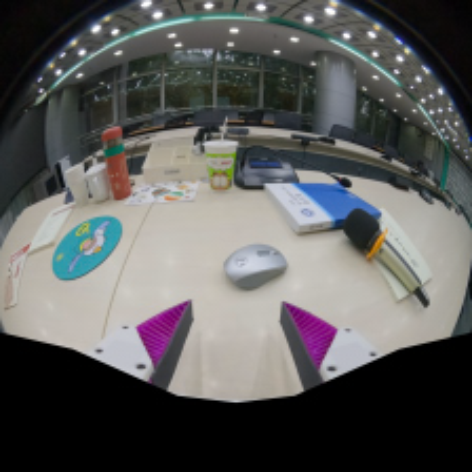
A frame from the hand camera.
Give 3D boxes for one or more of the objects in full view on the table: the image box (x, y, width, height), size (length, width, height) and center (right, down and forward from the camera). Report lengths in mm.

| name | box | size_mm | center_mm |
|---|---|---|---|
| silver computer mouse | [223, 244, 66, 47] | [88, 51, 35] | [29, 47, 270] |

